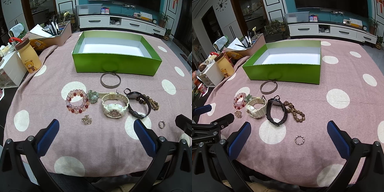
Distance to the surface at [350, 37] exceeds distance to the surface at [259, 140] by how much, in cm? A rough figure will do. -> 104 centimeters
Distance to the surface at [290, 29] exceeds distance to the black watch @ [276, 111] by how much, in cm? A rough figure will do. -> 125 centimeters
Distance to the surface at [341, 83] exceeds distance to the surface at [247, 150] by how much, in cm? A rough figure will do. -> 7 centimeters
